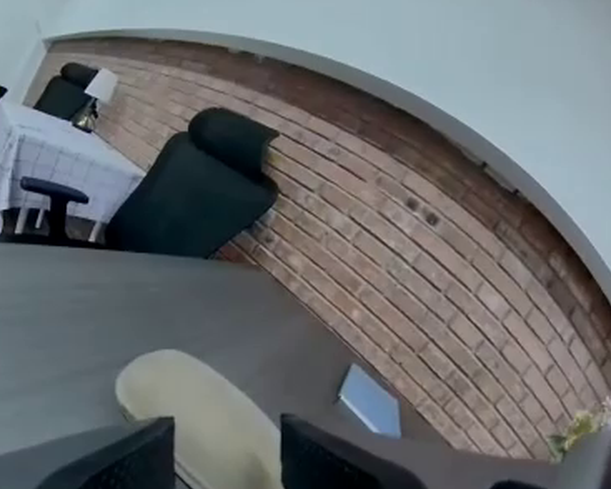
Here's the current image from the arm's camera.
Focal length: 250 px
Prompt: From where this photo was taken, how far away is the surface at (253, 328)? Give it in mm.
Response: Approximately 390 millimeters.

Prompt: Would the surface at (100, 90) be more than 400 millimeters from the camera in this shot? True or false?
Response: true

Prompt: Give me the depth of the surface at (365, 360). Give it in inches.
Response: Approximately 27.7 inches.

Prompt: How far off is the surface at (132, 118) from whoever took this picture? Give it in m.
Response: 1.068 meters.

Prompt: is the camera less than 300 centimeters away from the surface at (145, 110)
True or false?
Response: true

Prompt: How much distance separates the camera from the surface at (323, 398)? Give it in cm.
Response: Its depth is about 35.0 centimeters.

